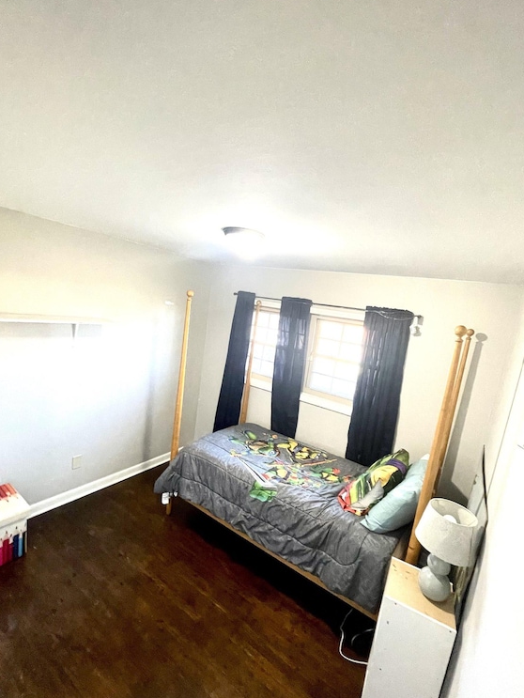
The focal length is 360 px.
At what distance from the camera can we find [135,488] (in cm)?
342

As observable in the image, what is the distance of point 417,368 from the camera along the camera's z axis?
2.95m

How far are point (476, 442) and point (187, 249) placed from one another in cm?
278

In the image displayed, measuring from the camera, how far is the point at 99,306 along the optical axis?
296 cm

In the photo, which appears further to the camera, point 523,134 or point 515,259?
point 515,259

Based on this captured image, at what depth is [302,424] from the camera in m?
3.60

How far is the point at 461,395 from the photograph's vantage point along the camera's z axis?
275cm

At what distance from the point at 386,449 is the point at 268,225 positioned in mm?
2208

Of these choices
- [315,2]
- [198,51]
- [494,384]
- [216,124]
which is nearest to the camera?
[315,2]

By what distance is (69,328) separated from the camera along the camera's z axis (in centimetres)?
279

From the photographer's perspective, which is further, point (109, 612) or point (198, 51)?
point (109, 612)

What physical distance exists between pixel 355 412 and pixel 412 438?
1.65 ft

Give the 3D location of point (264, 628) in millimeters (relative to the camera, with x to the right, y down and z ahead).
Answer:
(13, 1714, 2155)

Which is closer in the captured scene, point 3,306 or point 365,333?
point 3,306

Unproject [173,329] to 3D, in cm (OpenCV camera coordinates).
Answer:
(-92, -20, 370)

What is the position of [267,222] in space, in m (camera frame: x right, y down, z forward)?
(0.02, -0.61, 1.73)

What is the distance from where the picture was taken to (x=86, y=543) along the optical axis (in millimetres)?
2635

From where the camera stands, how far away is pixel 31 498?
9.23 feet

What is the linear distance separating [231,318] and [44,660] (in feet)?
9.89

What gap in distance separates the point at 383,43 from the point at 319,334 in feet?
10.2

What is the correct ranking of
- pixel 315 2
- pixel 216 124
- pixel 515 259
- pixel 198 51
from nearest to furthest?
pixel 315 2
pixel 198 51
pixel 216 124
pixel 515 259

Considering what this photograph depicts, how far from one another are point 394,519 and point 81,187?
244 cm

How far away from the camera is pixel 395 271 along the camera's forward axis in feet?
9.19
